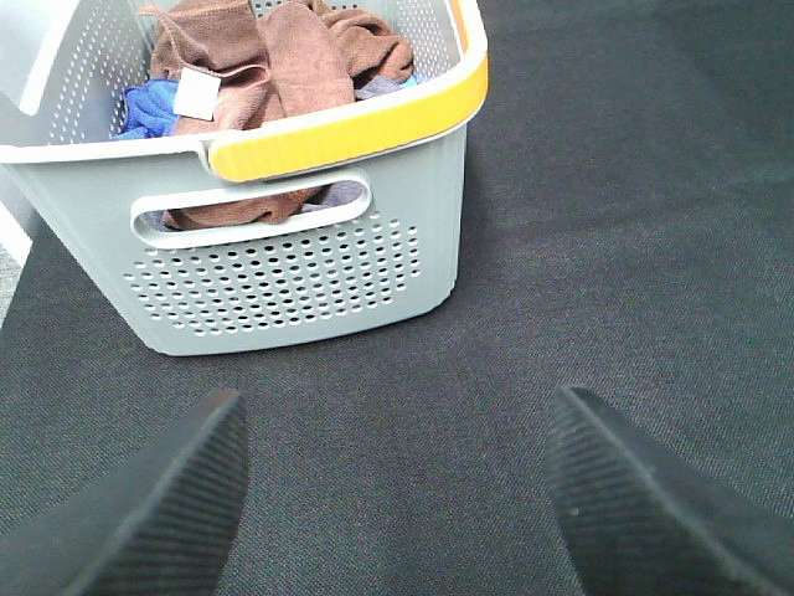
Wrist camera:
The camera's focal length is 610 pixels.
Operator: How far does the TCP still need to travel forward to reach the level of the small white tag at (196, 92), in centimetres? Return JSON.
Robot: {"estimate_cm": 35.4}
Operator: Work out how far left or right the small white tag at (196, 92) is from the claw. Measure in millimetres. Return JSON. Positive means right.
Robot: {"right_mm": -136}
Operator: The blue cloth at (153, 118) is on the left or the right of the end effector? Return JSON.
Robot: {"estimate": "left"}
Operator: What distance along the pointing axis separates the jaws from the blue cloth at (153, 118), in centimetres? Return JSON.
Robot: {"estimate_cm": 39.0}
